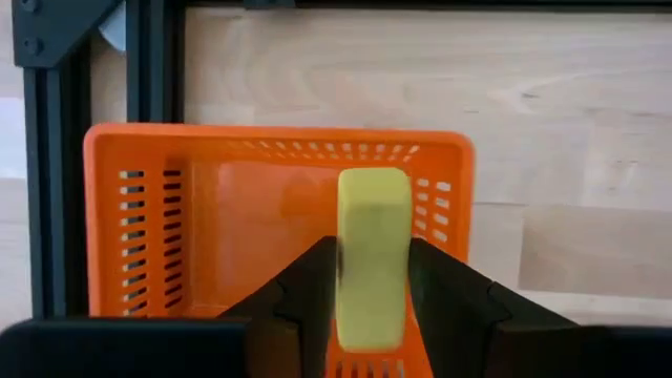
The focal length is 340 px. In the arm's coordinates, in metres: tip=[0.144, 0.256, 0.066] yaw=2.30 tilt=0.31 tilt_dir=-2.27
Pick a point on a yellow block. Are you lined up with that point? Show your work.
Yellow block: at (372, 257)
Going straight down, the gripper lands at: (370, 251)
Error right in the picture ≈ 0.001 m
Error up in the picture ≈ -0.001 m
Picture right, in the arm's axes = (cos(yaw), sin(yaw)) = (cos(2.30), sin(2.30)) = (-0.666, 0.746)
Picture up, in the arm's axes = (-sin(yaw), cos(yaw)) = (-0.746, -0.666)
Move = error right × picture right + error up × picture up = 0.001 × (-0.666, 0.746) + (-0.001) × (-0.746, -0.666) = (0.000, 0.001) m
New position = tip + move = (0.144, 0.256) + (0.000, 0.001) = (0.144, 0.257) m
Distance to move = √(0.000² + 0.001²) = 0.001 m
Lined up (within 0.02 m)? 0.001 < 0.02, so yes
